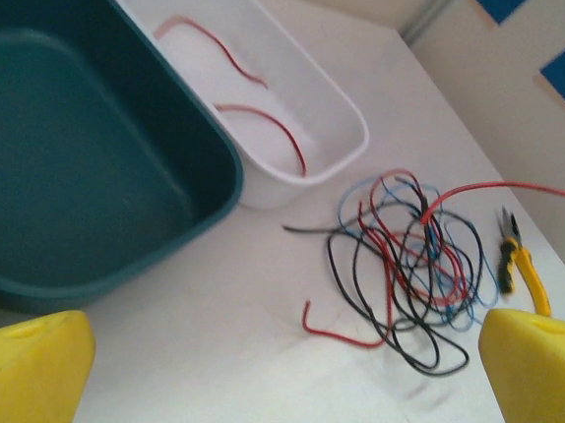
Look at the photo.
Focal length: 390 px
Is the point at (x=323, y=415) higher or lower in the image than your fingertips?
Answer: The point at (x=323, y=415) is lower in the image.
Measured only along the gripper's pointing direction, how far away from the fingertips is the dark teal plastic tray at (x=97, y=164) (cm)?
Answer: The dark teal plastic tray at (x=97, y=164): 18.7 centimetres.
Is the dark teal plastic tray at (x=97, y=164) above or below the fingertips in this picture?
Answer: In the picture, the dark teal plastic tray at (x=97, y=164) is above the fingertips.
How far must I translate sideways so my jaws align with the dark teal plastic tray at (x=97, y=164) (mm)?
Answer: 134 millimetres left, roughly.
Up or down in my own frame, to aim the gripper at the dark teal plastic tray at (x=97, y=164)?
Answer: Shift down.
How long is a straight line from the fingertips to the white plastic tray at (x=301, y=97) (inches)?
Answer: I'd put it at 13.6 inches.
